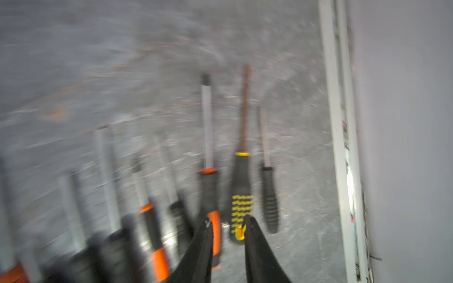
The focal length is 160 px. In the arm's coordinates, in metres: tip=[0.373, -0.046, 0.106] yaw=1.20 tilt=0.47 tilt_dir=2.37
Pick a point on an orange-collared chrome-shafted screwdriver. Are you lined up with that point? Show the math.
Orange-collared chrome-shafted screwdriver: at (208, 176)
Going straight down, the gripper lands at: (214, 187)
Error right in the picture ≈ -0.007 m
Error up in the picture ≈ 0.011 m
Picture right, in the arm's axes = (cos(yaw), sin(yaw)) = (cos(1.20), sin(1.20)) = (0.362, 0.932)
Picture up, in the arm's axes = (-sin(yaw), cos(yaw)) = (-0.932, 0.362)
Move = error right · picture right + error up · picture up = -0.007 · (0.362, 0.932) + 0.011 · (-0.932, 0.362) = (-0.013, -0.003) m
Target = tip + move = (0.373, -0.046) + (-0.013, -0.003) = (0.360, -0.049) m
Length of the move = √((-0.013)² + (-0.003)²) = 0.013 m
Lined up (within 0.02 m)? 0.013 < 0.02, so yes
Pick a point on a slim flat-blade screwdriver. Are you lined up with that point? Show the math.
Slim flat-blade screwdriver: at (268, 193)
Going straight down, the gripper lands at: (214, 187)
Error right in the picture ≈ 0.066 m
Error up in the picture ≈ -0.013 m
Picture right, in the arm's axes = (cos(yaw), sin(yaw)) = (cos(1.20), sin(1.20)) = (0.362, 0.932)
Picture up, in the arm's axes = (-sin(yaw), cos(yaw)) = (-0.932, 0.362)
Move = error right · picture right + error up · picture up = 0.066 · (0.362, 0.932) + (-0.013) · (-0.932, 0.362) = (0.036, 0.057) m
Target = tip + move = (0.373, -0.046) + (0.036, 0.057) = (0.409, 0.011) m
Length of the move = √(0.036² + 0.057²) = 0.067 m
Lined up (within 0.02 m)? 0.067 ≥ 0.02, so no
